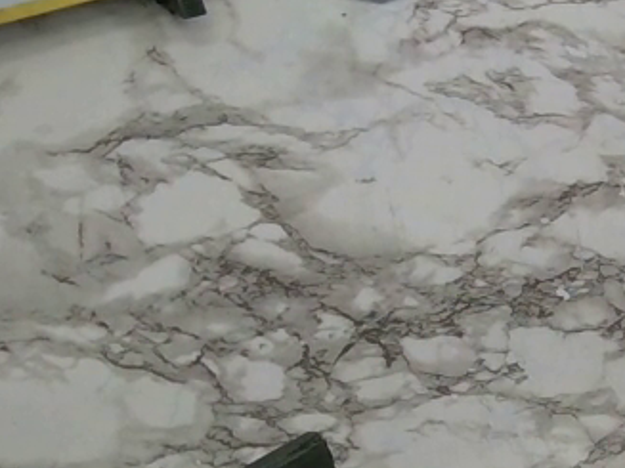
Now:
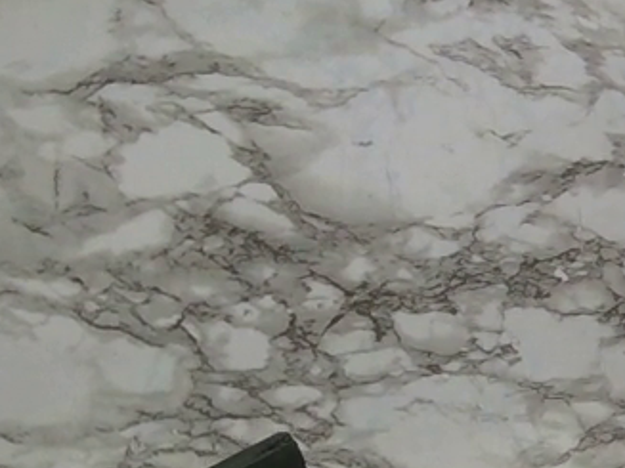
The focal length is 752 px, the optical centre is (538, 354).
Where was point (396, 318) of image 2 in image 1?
[404, 343]
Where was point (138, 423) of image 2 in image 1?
[164, 455]
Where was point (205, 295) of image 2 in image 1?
[222, 332]
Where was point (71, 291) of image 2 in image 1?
[98, 335]
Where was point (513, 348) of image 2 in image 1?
[519, 367]
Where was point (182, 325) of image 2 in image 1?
[201, 361]
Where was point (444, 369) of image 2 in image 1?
[453, 390]
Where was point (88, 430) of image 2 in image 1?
[117, 465]
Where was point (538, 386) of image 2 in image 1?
[545, 402]
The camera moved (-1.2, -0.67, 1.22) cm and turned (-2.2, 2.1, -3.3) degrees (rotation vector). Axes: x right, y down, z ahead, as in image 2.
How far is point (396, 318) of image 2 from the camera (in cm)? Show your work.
In image 1: (404, 343)
Lens distortion: small
Corrected for the turn = (404, 343) rotated by (2.2, -2.1, 3.3) degrees = (377, 305)
Parallax in x = 377 - 396 = -19 px
Pixels from centre = 377 - 538 = -161 px
Depth = (focal length * move right - pixels from centre * move ahead) / parallax = (752 * (-1.2) - (-161) * 1.22) / (-19) = (-902.4 - (-196.42)) / (-19) = -705.98 / (-19) = 37.2 cm
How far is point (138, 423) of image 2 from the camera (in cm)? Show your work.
In image 1: (164, 455)
Lens distortion: small
Corrected for the turn = (164, 455) rotated by (2.2, -2.1, 3.3) degrees = (126, 405)
Parallax in y = 405 - 423 = -18 px
Pixels from centre = 405 - 354 = 51 px
Depth = (focal length * move down - pixels from centre * move ahead) / parallax = (752 * (-0.67) - 51 * 1.22) / (-18) = (-503.84 - 62.22) / (-18) = -566.06 / (-18) = 31.4 cm
